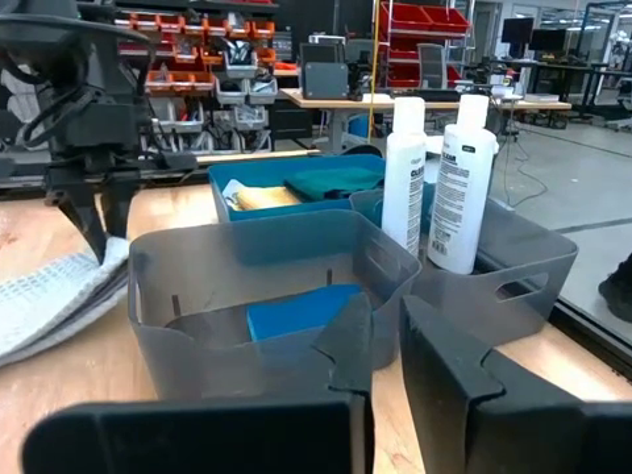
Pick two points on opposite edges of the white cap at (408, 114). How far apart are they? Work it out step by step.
Physical size: about 2.9 cm
Edge pixels: (408, 98), (408, 132)
Size in pixels = 132 - 98 = 34 px
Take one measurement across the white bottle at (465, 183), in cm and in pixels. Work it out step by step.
Physical size: about 5.1 cm
Edge pixels: (437, 179), (488, 187)
Size in pixels = sqrt((488 - 437)^2 + (187 - 179)^2) = 52 px
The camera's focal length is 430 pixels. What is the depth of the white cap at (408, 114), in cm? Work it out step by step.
Distance from the camera = focal length * physical size / size in pixels = 430 * 2.9 / 34 = 36.7 cm
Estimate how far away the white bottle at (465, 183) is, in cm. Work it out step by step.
Distance from the camera = focal length * physical size / size in pixels = 430 * 5.1 / 52 = 42.2 cm
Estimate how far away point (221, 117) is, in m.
2.287
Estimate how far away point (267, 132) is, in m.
2.372
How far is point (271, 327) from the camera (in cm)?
33.8
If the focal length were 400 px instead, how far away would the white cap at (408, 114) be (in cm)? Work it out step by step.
Distance from the camera = focal length * physical size / size in pixels = 400 * 2.9 / 34 = 34.1 cm
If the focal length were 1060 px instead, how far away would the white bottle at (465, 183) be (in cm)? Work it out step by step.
Distance from the camera = focal length * physical size / size in pixels = 1060 * 5.1 / 52 = 104.0 cm
